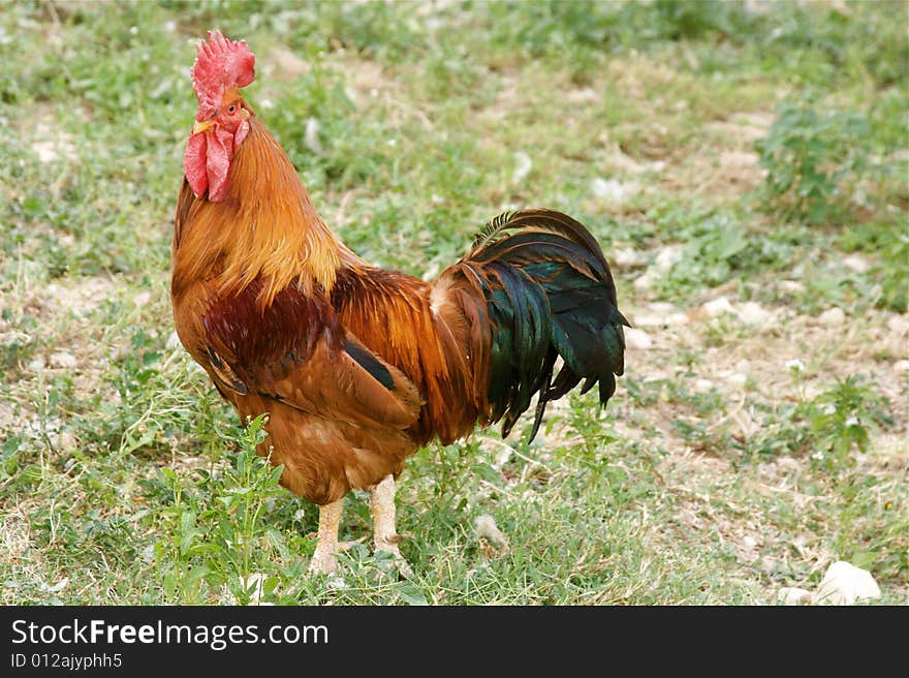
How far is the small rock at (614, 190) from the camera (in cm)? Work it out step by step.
Endpoints: (590, 185), (638, 191)
Real size: about 30.4 cm
Size in the image = sqrt((638 - 590)^2 + (191 - 185)^2) = 48 px
Focal length: about 1120 px
Depth = focal length * real size / size in the image = 1120 * 30.4 / 48 = 709.3 cm
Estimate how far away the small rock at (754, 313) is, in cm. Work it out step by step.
Endpoints: (737, 313), (771, 313)
Real size: about 19.0 cm
Size in the image = 771 - 737 = 34 px
Depth = focal length * real size / size in the image = 1120 * 19.0 / 34 = 625.9 cm
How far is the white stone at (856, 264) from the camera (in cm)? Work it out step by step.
Endpoints: (845, 256), (867, 270)
Real size: about 15.2 cm
Size in the image = sqrt((867 - 845)^2 + (270 - 256)^2) = 26 px
Depth = focal length * real size / size in the image = 1120 * 15.2 / 26 = 654.8 cm
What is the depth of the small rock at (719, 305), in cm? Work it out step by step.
Endpoints: (701, 309), (732, 304)
Real size: about 17.5 cm
Size in the image = sqrt((732 - 701)^2 + (309 - 304)^2) = 31 px
Depth = focal length * real size / size in the image = 1120 * 17.5 / 31 = 632.3 cm
